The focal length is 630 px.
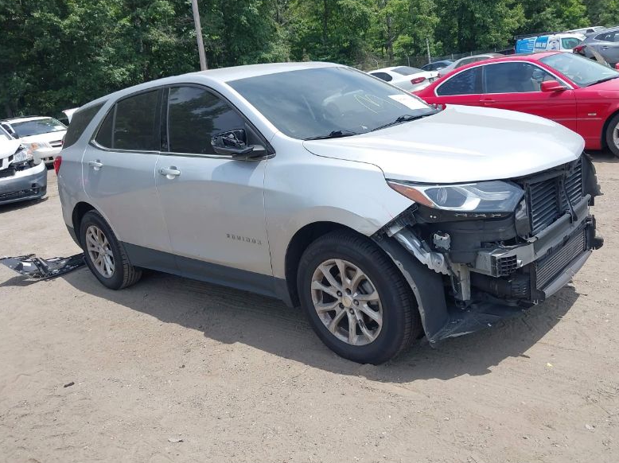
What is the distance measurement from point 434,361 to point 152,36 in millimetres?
28861

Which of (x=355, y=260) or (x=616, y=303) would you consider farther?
(x=616, y=303)

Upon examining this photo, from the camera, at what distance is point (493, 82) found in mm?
9411

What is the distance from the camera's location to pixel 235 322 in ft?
16.5

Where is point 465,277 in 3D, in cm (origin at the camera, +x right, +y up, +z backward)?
(90, -27, -364)

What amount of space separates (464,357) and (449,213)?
3.52 ft

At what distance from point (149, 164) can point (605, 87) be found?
6426 mm

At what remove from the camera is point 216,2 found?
30624 mm

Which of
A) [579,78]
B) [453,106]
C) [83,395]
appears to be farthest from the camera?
[579,78]

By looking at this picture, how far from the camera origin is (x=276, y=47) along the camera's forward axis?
33.8 metres

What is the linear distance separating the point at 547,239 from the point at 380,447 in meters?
1.59

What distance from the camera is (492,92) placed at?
9.40 metres

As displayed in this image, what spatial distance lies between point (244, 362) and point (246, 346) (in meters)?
0.24

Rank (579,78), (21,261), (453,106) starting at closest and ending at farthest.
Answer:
(453,106) → (21,261) → (579,78)

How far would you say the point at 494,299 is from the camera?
375cm

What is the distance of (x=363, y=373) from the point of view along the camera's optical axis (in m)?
3.94

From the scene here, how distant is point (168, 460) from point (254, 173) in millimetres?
1897

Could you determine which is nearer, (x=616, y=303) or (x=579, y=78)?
(x=616, y=303)

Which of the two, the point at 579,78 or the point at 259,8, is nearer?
the point at 579,78

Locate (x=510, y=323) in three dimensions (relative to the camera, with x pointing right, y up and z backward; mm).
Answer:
(1399, -640, -4362)

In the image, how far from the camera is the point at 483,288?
3.66m

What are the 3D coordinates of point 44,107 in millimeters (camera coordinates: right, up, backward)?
(-12540, 5866, -29991)

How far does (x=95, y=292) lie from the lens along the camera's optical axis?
6.29 m
